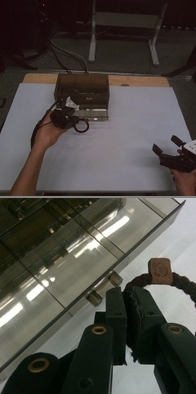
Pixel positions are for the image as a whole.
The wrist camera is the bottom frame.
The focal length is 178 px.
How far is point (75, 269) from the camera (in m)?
0.211
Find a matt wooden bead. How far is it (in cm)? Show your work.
Position in the image: (160, 271)
Endpoints: (160, 258), (160, 284)
Apparent span = 284 − 258 = 26 px
Actual span ≈ 1.5 cm
Distance from the camera = focal length × actual span ÷ apparent span = 178 × 1.5 ÷ 26 = 10.3 cm
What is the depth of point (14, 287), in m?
0.193
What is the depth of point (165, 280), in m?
0.097
